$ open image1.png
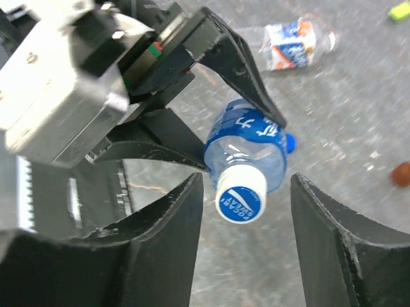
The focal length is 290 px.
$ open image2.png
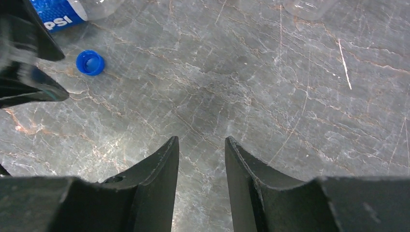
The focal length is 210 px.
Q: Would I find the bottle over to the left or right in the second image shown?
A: left
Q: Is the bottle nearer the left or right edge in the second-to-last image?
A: right
